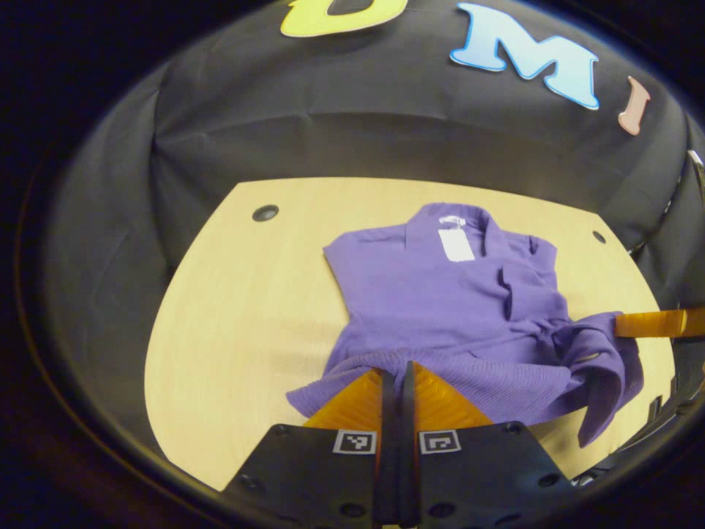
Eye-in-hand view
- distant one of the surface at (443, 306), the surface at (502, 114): the surface at (502, 114)
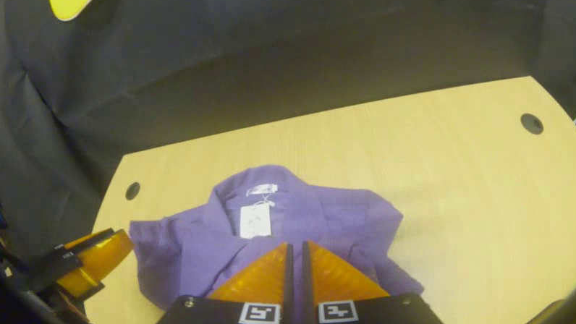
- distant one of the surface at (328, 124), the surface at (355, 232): the surface at (328, 124)
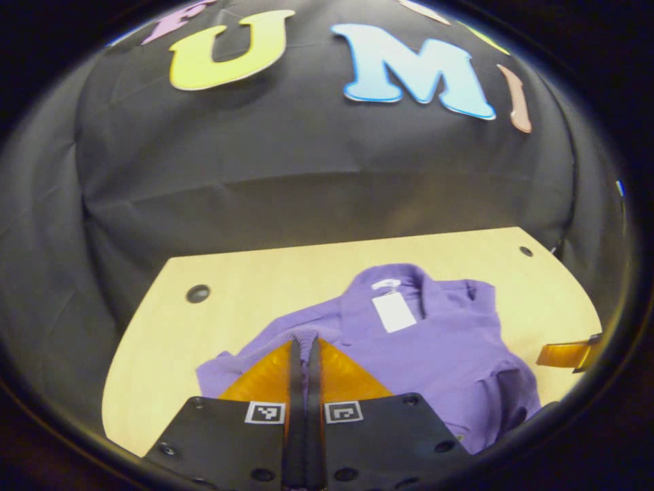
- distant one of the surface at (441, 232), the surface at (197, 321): the surface at (441, 232)
